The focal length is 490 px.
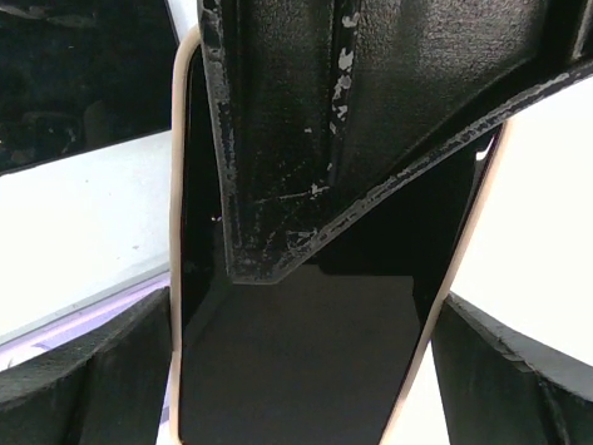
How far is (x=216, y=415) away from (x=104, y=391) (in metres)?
0.068

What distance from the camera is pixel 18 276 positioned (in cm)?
23.1

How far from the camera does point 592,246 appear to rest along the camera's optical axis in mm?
404

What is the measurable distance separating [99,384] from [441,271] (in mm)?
85

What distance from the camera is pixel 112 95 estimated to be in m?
0.232

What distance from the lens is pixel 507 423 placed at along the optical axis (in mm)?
86

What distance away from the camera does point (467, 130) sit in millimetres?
94

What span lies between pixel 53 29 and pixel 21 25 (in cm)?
1.2

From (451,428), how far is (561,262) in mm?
322

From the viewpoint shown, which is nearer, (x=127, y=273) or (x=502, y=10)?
(x=502, y=10)

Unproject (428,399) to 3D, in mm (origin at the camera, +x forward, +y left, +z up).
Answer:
(350, -96, -129)

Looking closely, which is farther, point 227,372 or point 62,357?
point 227,372

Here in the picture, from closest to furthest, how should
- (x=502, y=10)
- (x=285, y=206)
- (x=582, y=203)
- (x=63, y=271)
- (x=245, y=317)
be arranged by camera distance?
(x=502, y=10) < (x=285, y=206) < (x=245, y=317) < (x=63, y=271) < (x=582, y=203)

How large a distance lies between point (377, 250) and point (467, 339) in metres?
0.031

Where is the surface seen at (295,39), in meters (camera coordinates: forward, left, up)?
(0.090, 0.000, 0.033)

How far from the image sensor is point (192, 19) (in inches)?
9.78

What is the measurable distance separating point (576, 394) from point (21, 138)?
0.752 ft

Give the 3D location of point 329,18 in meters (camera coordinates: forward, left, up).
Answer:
(0.088, -0.006, 0.036)

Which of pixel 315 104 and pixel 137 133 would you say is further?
pixel 137 133

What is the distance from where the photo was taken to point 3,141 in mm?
216

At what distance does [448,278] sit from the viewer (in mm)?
128

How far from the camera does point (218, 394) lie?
0.148m

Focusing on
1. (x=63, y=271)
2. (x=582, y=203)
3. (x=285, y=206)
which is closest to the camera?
(x=285, y=206)
